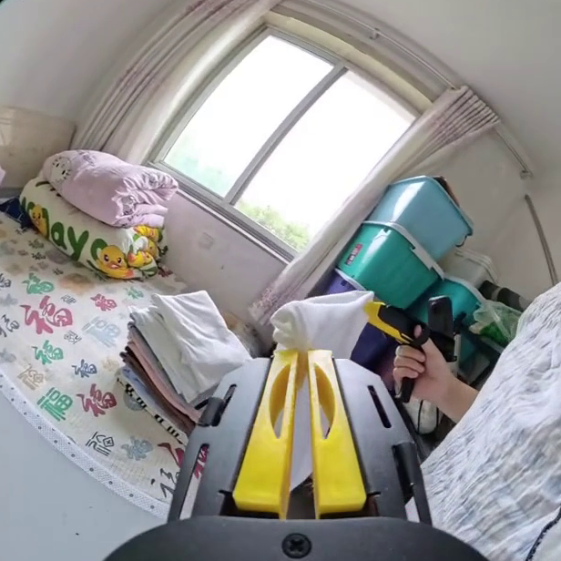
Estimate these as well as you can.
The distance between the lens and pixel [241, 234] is 168.3 cm.
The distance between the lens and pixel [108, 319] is 99.0 cm.
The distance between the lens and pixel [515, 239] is 130.1 cm.
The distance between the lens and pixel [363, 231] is 138.7 cm.
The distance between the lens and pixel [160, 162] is 188.0 cm.
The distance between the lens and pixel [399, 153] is 140.7 cm.
